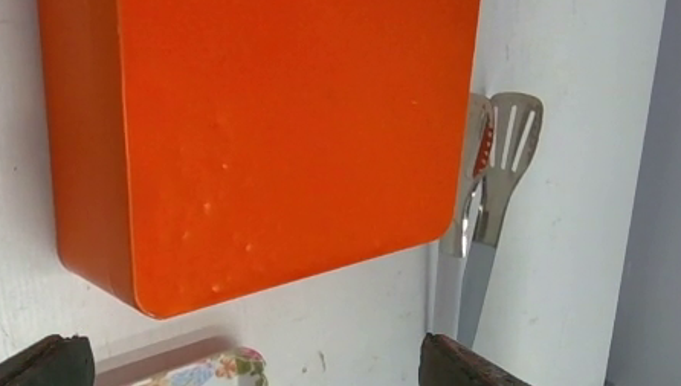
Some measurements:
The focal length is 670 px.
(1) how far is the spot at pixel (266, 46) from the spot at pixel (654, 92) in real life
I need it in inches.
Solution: Around 24.0 inches.
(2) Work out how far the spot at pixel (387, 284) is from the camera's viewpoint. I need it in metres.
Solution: Around 0.462 metres.
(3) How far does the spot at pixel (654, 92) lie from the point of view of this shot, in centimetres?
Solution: Around 75.3 centimetres.
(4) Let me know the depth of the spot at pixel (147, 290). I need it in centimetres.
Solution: Around 23.9 centimetres.
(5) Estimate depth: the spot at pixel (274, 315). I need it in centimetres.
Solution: Around 38.6 centimetres.
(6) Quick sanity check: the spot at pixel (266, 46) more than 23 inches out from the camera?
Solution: No.
